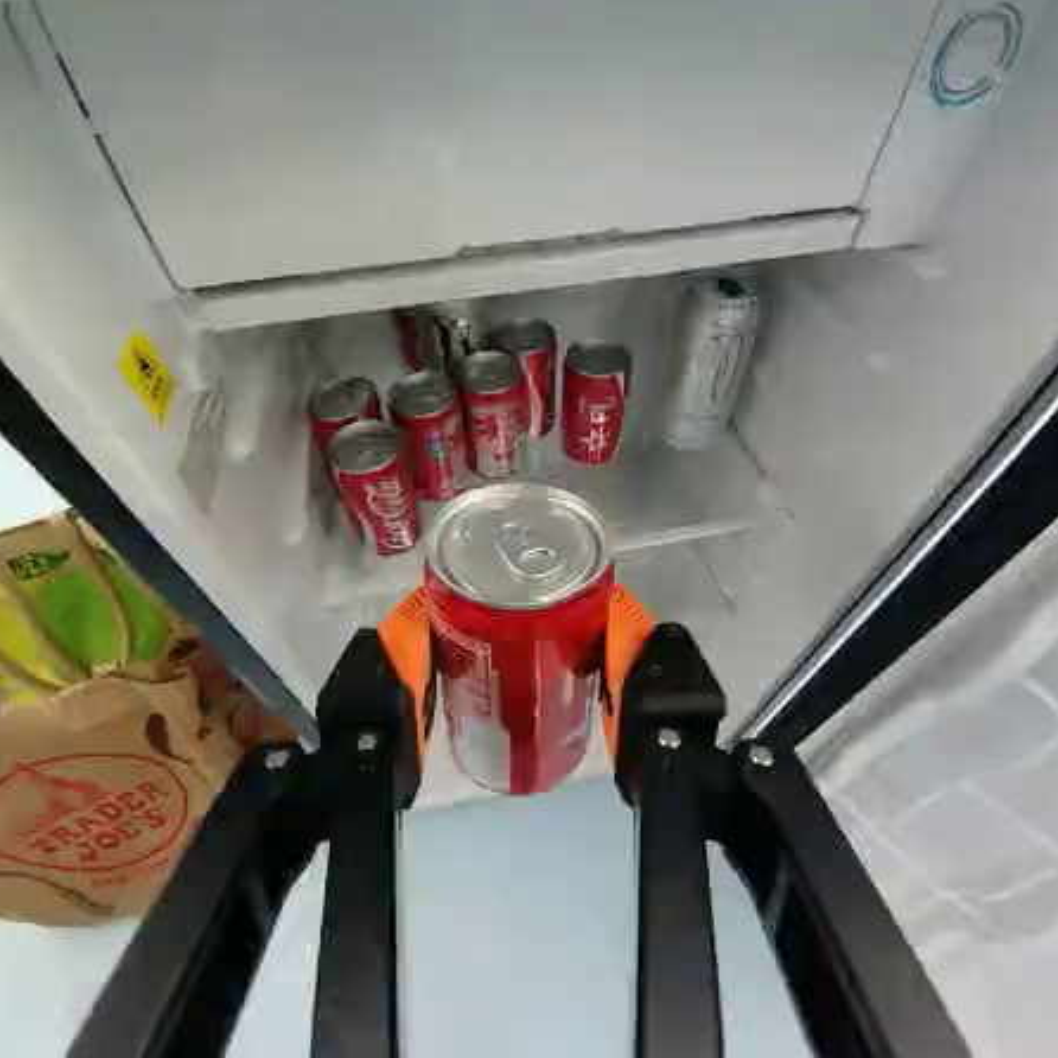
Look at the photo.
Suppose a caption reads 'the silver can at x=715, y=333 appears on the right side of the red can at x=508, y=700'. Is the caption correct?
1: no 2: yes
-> 2
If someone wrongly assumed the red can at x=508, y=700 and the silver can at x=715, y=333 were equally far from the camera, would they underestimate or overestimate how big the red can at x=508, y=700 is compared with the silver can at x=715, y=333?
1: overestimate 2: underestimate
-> 1
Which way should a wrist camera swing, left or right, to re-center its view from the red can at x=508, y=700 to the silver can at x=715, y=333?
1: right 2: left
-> 1
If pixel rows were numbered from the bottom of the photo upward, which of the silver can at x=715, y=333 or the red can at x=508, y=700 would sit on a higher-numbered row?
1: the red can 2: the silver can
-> 2
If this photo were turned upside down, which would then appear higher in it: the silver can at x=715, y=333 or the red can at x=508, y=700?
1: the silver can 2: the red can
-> 2
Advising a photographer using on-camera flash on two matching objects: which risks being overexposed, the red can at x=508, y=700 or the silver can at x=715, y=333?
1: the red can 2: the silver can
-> 1
